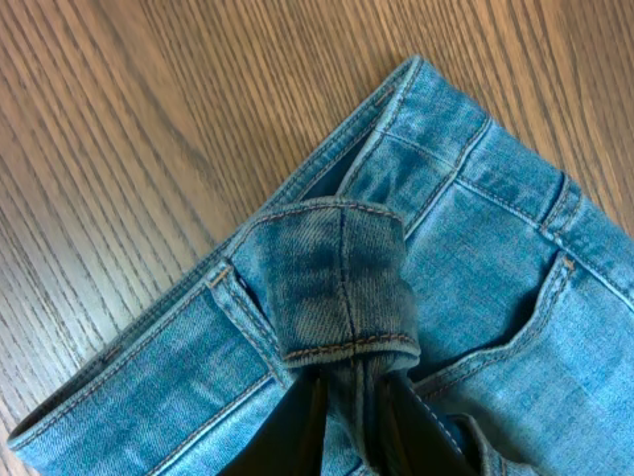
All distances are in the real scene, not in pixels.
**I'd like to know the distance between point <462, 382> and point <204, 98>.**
0.162 m.

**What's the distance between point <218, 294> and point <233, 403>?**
0.045 m.

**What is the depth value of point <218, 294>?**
0.178 m.

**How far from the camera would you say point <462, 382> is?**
0.180 m.

